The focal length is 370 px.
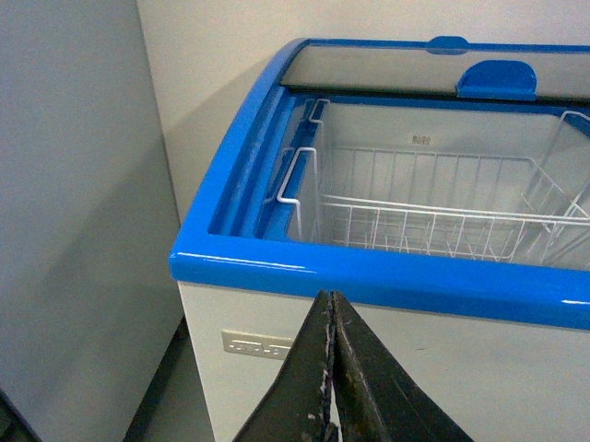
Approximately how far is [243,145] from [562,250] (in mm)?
522

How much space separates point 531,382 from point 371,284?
143 millimetres

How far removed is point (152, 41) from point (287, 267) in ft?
2.273

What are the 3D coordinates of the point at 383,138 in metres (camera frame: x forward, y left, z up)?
(0.724, -0.176, 0.173)

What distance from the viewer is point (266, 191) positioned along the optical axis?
0.336m

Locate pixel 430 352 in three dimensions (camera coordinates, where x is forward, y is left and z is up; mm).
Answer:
(253, -94, -87)

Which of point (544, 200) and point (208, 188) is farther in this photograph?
point (544, 200)

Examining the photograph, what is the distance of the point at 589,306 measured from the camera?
209mm

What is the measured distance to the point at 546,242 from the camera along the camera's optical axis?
57.3 centimetres

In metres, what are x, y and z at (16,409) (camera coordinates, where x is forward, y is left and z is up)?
(0.507, 0.387, -0.254)

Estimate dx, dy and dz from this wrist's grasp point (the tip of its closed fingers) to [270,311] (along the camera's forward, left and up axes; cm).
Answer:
(15.6, 2.6, -3.8)

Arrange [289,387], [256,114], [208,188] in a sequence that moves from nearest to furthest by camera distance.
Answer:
[289,387], [208,188], [256,114]

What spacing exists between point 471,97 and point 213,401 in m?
0.419

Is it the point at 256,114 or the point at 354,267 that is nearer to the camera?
the point at 354,267

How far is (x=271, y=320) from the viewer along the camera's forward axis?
0.262m

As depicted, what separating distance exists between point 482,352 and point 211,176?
237 millimetres

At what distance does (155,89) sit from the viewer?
0.782 meters

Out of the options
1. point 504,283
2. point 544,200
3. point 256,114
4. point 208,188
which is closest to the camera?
point 504,283

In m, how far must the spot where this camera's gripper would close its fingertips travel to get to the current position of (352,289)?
0.132

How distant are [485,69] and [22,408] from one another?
2.460ft

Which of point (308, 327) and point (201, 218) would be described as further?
point (201, 218)

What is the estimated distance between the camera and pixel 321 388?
0.065m

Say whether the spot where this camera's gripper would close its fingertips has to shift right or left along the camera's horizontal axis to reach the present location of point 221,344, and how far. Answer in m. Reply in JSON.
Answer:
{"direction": "left", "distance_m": 0.066}

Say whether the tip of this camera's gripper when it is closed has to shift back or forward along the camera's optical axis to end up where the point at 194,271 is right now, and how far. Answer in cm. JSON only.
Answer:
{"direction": "forward", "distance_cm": 14.3}

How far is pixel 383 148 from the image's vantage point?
73.7 centimetres

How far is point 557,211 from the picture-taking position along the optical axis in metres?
0.619

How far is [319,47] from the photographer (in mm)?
599
